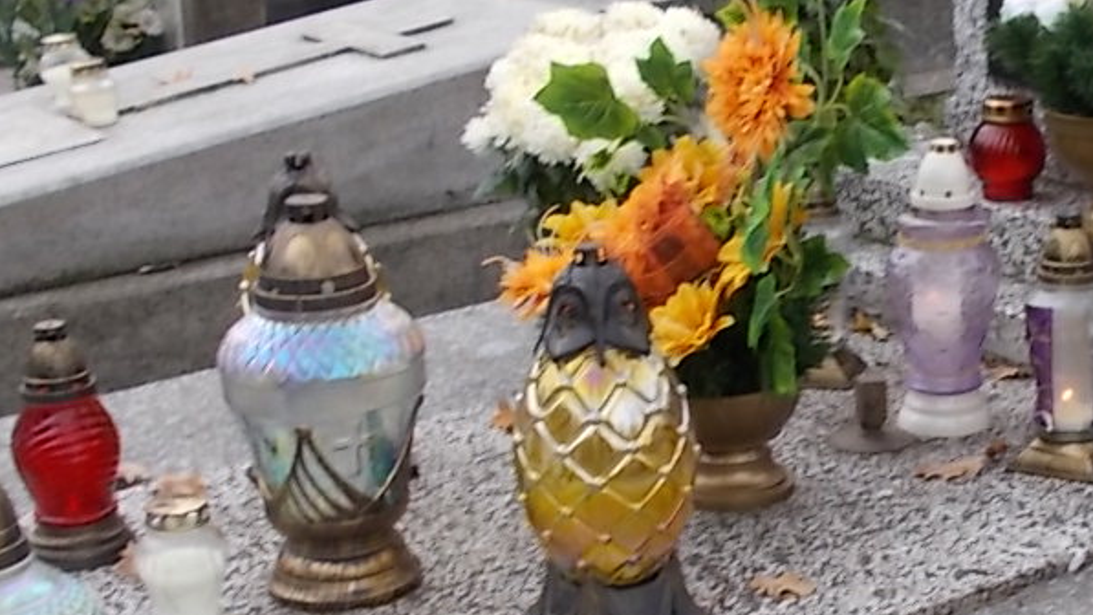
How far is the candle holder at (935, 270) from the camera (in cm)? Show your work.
Edges: (942, 136), (942, 439)
True span ≈ 36.0 cm
Apparent span = 439 − 136 = 303 px
Focal length ≈ 2200 px
Distance = focal length × true span / apparent span = 2200 × 36.0 / 303 = 261.4 cm
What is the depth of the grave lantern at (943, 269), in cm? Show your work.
Edges: (941, 137), (941, 439)
True span ≈ 35.8 cm
Apparent span = 439 − 137 = 302 px
Distance = focal length × true span / apparent span = 2200 × 35.8 / 302 = 260.8 cm
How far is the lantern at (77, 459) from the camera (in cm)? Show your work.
Edges: (37, 322), (97, 570)
True span ≈ 25.4 cm
Apparent span = √((97 − 37)² + (570 − 322)²) = 255 px
Distance = focal length × true span / apparent span = 2200 × 25.4 / 255 = 219.1 cm
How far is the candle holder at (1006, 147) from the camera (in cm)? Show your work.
Edges: (1008, 91), (1008, 203)
True span ≈ 15.6 cm
Apparent span = 203 − 91 = 112 px
Distance = focal length × true span / apparent span = 2200 × 15.6 / 112 = 306.4 cm
